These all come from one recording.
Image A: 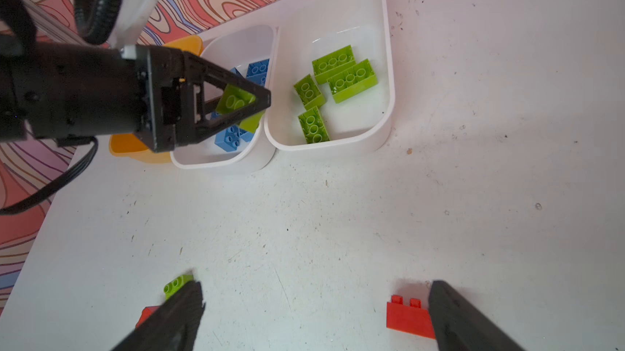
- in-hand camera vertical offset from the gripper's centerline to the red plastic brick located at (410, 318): down: 4.9in
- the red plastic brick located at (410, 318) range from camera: 8.3in
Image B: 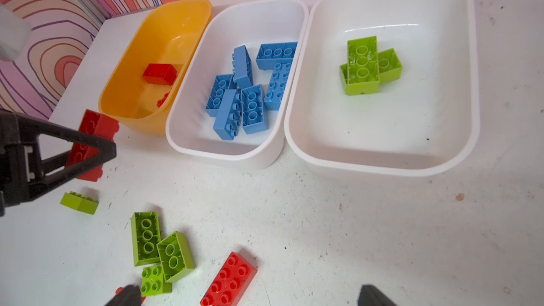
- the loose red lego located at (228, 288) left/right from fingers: left: 0.7in
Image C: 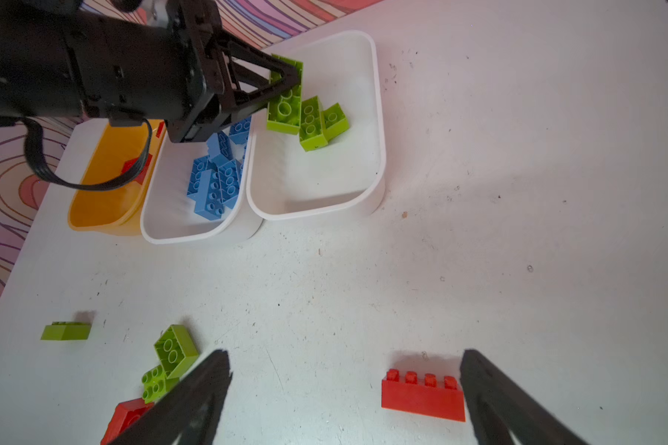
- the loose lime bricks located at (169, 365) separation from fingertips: 12.3in
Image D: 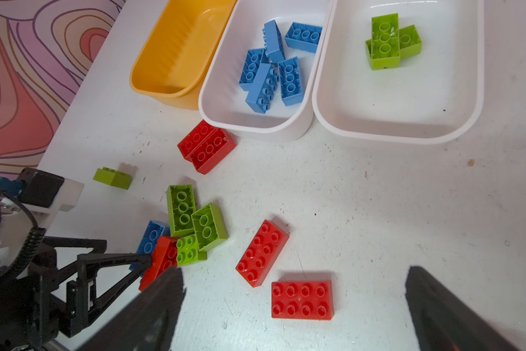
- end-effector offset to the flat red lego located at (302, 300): right: 0.5in, down: 6.5in and forward: 3.7in
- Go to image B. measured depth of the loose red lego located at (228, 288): 10.2in
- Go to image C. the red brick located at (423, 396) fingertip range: 5.9in
